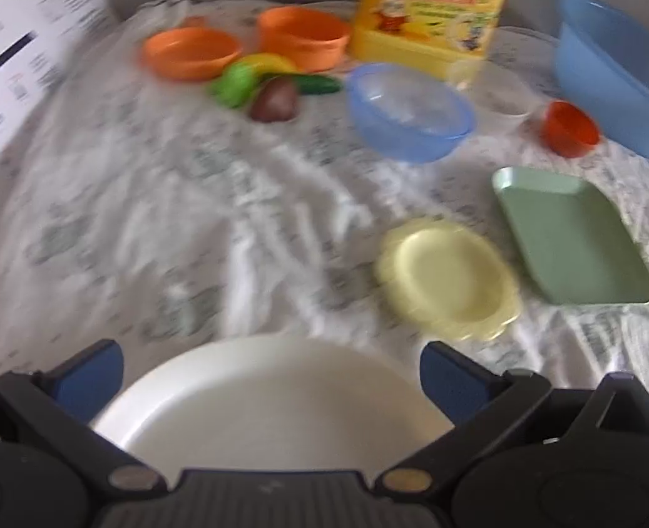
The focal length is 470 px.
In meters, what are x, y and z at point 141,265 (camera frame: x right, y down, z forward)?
(-0.109, 0.002, 0.264)

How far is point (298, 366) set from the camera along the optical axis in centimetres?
22.7

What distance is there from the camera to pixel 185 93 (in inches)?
14.86

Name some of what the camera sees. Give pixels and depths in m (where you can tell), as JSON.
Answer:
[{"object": "table", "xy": [171, 237], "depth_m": 0.283}, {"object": "white round plate", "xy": [265, 406], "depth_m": 0.218}, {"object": "clear cup", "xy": [497, 89]}]

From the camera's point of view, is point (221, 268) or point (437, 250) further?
point (437, 250)

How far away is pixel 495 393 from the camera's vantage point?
10.4 centimetres

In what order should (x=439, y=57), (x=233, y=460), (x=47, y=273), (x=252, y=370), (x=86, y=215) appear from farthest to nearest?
(x=439, y=57) > (x=86, y=215) > (x=47, y=273) > (x=252, y=370) > (x=233, y=460)

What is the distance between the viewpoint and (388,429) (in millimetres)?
219

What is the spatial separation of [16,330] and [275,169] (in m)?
0.210

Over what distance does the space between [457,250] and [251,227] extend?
14.1 cm

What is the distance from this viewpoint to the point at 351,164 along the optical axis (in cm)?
35.0

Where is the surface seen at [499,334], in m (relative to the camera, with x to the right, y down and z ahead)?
(0.109, 0.044, 0.274)

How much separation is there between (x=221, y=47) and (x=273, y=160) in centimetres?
17.1

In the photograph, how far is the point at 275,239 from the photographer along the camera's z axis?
0.968 ft

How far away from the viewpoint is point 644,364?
284mm

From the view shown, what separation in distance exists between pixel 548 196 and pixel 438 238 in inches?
5.75

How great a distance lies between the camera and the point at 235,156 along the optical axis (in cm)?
33.7

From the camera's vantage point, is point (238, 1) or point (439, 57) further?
point (238, 1)
